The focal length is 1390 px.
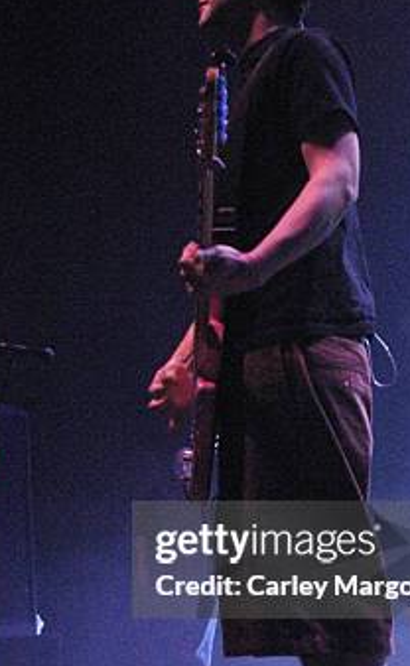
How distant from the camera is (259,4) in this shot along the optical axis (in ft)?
9.91

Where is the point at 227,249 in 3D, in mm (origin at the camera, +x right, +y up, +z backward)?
(42, 155, -2578)

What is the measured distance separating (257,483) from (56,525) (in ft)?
18.9

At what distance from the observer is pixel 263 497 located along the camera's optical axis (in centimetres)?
270

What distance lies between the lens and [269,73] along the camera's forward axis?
288 cm

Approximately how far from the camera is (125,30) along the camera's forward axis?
26.0 ft

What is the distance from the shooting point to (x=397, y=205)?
9.31 m

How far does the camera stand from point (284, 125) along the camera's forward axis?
2889 mm

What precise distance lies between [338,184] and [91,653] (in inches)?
240

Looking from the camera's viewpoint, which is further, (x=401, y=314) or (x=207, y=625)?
(x=401, y=314)

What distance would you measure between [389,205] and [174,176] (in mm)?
1623

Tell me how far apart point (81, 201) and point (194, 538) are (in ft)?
6.87

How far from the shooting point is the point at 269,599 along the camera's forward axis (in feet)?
8.71

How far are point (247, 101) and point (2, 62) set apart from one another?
5.06 metres

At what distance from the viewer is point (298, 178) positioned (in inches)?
113

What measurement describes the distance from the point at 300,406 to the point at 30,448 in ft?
18.4

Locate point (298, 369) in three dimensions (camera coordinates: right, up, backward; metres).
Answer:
(0.18, -0.07, -2.70)

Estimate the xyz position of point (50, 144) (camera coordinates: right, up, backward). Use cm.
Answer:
(-89, 108, -809)

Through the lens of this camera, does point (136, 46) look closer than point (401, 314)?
Yes

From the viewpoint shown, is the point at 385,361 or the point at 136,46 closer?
the point at 136,46

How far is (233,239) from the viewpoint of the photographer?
2865 millimetres
